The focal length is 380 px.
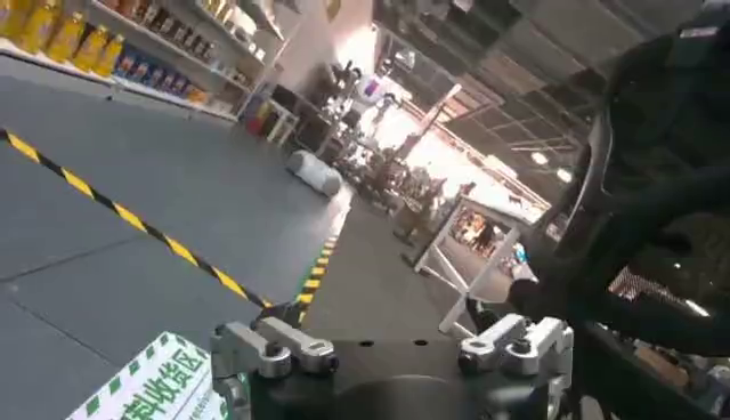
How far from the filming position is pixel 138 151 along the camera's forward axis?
6.038 ft

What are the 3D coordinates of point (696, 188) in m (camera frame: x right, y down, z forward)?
(0.488, -0.043, 0.558)

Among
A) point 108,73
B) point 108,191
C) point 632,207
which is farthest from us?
point 108,73

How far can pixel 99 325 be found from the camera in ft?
2.473

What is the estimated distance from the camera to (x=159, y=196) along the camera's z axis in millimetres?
1508

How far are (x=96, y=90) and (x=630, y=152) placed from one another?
2.584 metres

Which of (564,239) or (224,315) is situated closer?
(564,239)

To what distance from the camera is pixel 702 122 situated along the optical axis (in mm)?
603

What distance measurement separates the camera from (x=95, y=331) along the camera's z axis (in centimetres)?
73.3

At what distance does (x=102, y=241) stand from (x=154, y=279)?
175mm

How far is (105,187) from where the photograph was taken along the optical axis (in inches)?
50.80

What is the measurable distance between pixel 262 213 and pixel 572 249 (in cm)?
183.0

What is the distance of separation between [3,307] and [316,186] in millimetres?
3428

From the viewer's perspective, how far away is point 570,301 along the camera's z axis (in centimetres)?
67.2

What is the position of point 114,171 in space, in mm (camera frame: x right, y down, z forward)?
(-990, -178, 1454)

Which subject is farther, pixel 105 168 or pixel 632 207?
pixel 105 168

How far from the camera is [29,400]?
1.821 ft

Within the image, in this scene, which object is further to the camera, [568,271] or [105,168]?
[105,168]

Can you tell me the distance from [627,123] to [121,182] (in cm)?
159.3

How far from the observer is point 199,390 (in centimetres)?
76.7

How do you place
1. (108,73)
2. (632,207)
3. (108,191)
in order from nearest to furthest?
(632,207)
(108,191)
(108,73)

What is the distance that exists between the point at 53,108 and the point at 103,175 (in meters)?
0.578

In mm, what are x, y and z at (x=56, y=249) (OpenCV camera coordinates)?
(-730, 73, 870)
